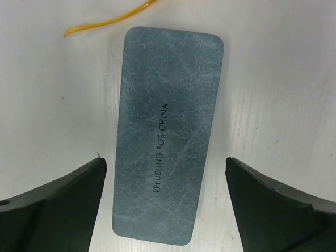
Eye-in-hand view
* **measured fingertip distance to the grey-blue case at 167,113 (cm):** 3
